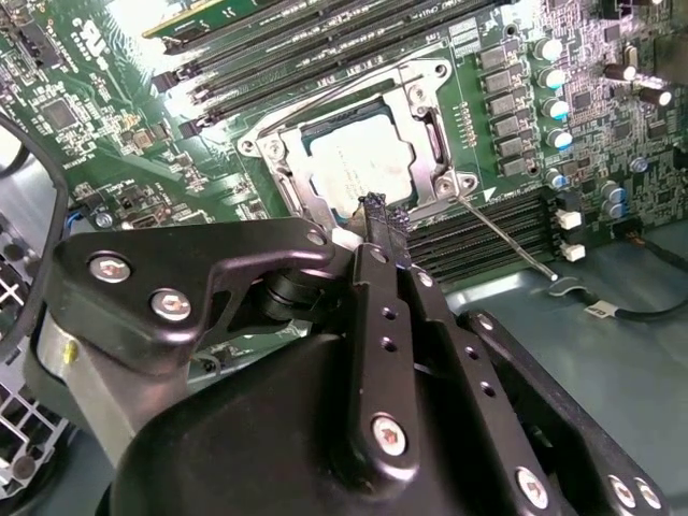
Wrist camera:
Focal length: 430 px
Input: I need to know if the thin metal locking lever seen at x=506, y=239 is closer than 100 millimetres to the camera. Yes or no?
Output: no
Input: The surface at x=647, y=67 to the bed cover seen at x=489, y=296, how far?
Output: I'd need a view that shows the bed cover, and this one doesn't.
